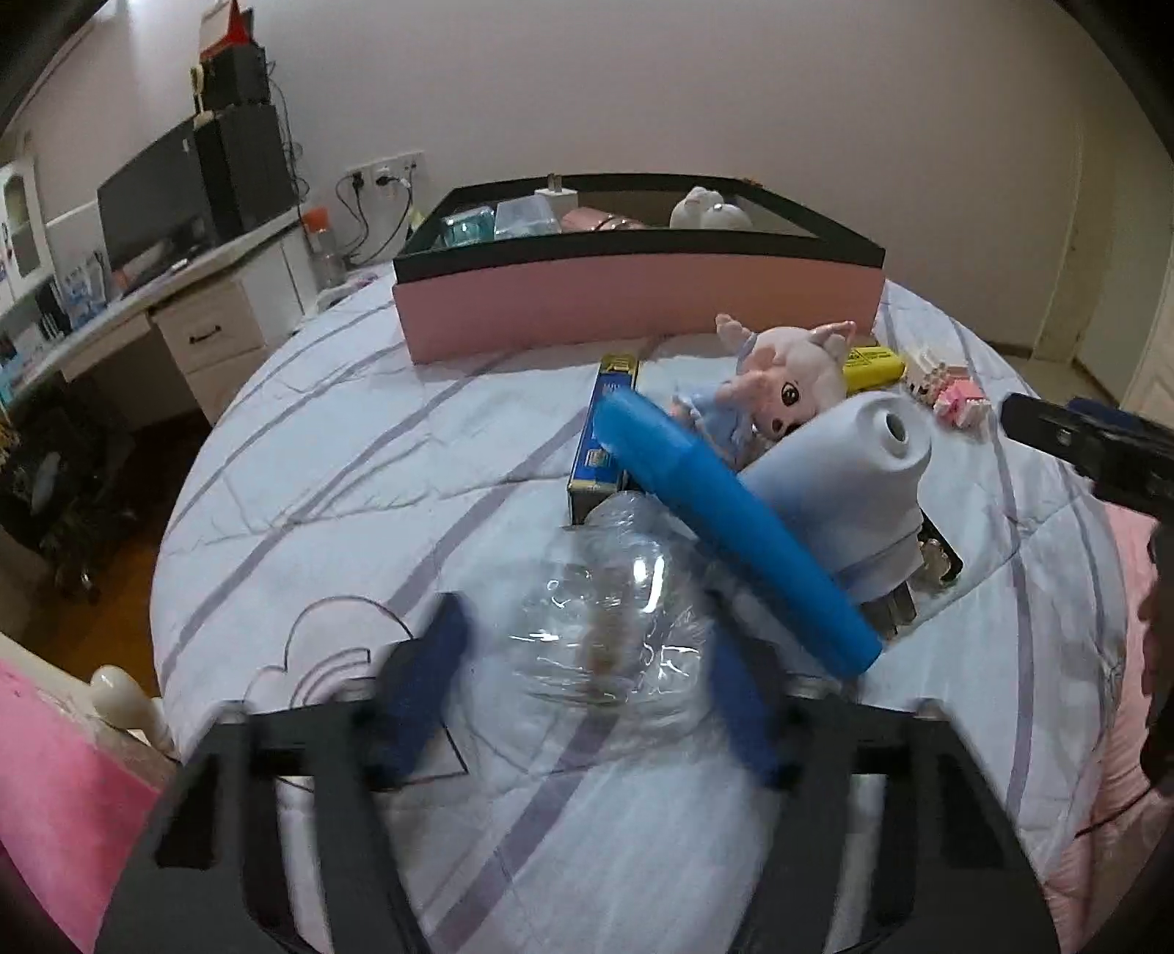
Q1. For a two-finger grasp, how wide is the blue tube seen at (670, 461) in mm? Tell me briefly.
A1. About 16 mm, judging by the image.

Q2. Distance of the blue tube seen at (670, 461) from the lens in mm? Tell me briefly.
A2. Somewhere near 112 mm.

